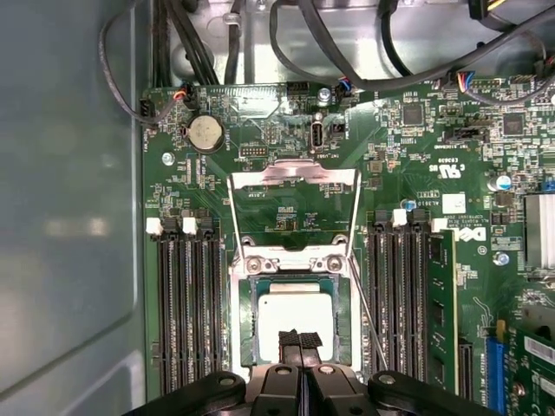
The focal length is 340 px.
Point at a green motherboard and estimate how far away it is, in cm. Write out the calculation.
Location: (395, 191)
Opposite edges: (145, 248), (527, 248)
Span in the image = 527 - 145 = 382 px
Physical span ~ 22.5 cm
Depth = focal length * physical span / span in the image = 340 * 22.5 / 382 = 20.0 cm
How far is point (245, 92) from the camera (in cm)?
20.6
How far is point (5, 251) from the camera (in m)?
0.110
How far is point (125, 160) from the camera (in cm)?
19.4
